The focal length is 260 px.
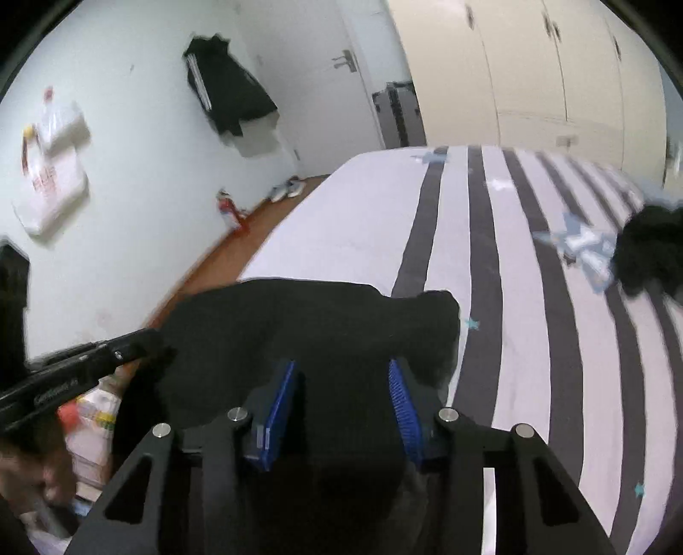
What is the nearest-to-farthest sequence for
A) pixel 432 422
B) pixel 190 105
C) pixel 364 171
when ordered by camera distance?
pixel 432 422, pixel 364 171, pixel 190 105

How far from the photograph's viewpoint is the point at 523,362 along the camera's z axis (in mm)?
209

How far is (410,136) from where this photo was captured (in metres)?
1.29

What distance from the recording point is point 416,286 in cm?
32.9

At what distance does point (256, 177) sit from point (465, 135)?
1588 millimetres

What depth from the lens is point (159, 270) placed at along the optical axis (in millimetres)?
1300

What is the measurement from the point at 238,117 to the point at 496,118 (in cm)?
166.7

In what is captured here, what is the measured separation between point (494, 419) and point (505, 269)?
0.20 m

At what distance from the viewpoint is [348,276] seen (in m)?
0.38

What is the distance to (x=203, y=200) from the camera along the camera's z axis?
152.7 cm

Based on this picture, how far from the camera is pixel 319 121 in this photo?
1846 mm

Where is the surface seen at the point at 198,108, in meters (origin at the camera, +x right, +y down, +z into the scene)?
(-1.010, -1.287, 1.304)

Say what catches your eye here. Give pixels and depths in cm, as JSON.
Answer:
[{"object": "bed", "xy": [523, 341], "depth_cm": 22.4}]

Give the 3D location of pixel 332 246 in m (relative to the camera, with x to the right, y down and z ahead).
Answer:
(-0.016, -0.078, 0.451)

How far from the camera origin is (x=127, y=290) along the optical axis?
1.12 meters

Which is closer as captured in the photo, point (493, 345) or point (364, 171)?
point (493, 345)

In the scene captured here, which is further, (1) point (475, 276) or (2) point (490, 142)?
(2) point (490, 142)

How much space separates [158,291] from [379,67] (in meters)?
2.11
